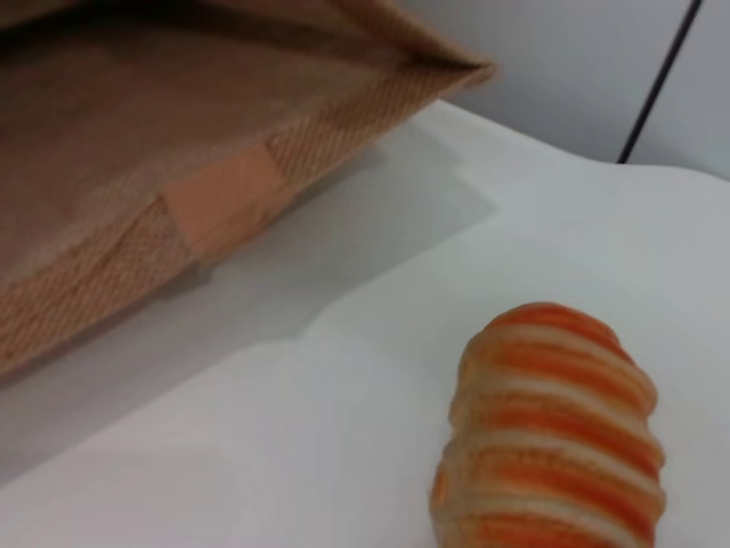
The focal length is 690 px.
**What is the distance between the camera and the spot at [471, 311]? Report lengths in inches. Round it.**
Maybe 10 inches.

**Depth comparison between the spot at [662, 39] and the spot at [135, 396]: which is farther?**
The spot at [662, 39].

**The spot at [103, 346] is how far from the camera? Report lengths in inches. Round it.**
Roughly 10 inches from the viewpoint.

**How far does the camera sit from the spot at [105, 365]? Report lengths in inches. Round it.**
It's 9 inches away.

